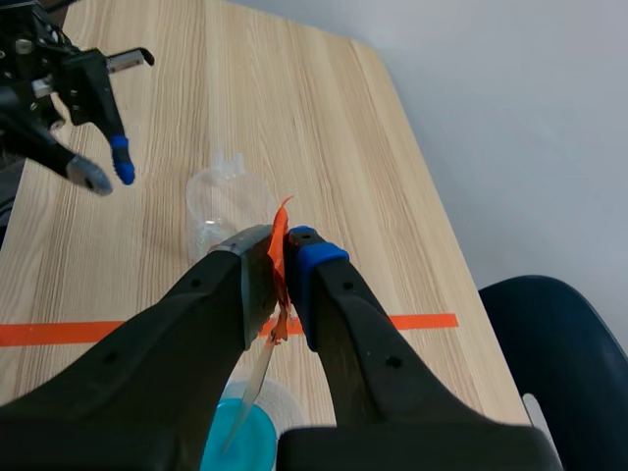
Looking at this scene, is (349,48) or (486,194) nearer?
(349,48)

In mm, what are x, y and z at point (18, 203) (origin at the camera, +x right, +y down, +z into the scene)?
(-319, -32, 400)

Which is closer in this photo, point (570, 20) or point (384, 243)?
point (384, 243)

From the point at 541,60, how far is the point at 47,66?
2.757 ft

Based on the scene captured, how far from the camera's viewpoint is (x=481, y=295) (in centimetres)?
64.6

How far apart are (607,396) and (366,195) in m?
0.431

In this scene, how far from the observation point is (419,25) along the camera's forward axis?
81.3cm

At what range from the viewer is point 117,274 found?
401 millimetres

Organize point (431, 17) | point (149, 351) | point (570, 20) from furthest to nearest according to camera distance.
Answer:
1. point (431, 17)
2. point (570, 20)
3. point (149, 351)

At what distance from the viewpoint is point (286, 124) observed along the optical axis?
2.066ft

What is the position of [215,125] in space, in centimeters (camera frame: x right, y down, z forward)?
(-15.5, -16.1, 56.9)

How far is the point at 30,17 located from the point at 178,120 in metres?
0.310

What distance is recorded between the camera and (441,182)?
1032 millimetres

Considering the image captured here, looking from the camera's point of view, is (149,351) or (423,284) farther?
(423,284)

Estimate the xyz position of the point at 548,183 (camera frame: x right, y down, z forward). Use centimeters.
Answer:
(54.4, -12.0, 90.6)

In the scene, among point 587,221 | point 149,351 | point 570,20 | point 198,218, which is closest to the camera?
point 149,351

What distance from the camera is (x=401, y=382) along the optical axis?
0.060m

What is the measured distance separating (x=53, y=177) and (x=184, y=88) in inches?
9.41

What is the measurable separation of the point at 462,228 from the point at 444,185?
14.9 cm

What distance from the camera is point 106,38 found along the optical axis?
57.2 centimetres

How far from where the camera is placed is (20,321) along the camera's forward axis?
1.133 ft

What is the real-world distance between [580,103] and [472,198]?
32.7 cm

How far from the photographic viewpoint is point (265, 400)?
392mm
